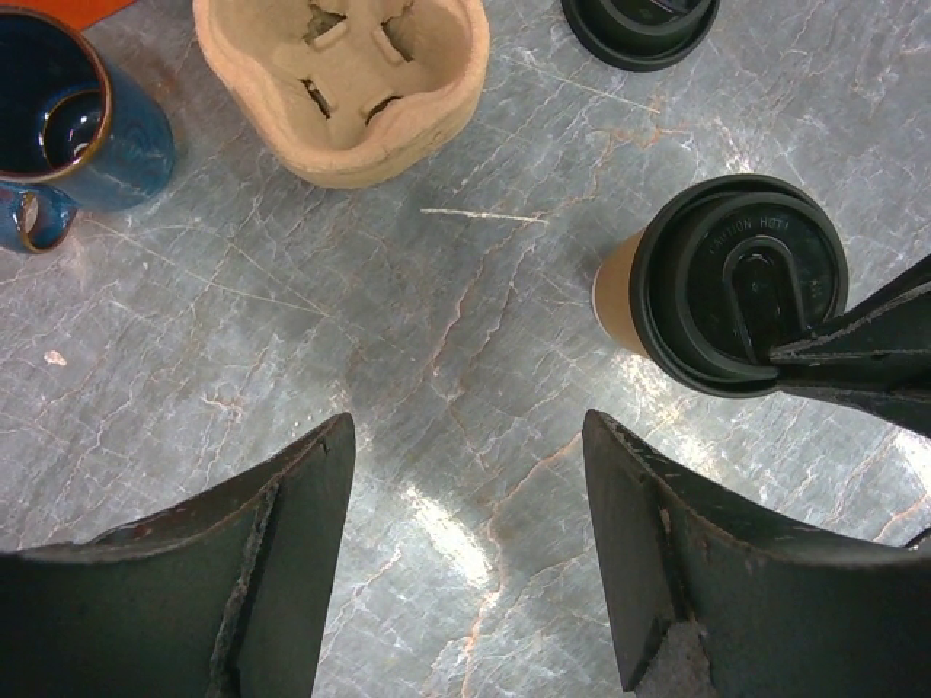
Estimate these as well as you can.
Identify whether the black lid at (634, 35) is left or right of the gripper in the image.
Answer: Right
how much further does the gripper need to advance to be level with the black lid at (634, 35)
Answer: Roughly 233 mm
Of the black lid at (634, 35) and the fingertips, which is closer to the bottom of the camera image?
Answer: The fingertips
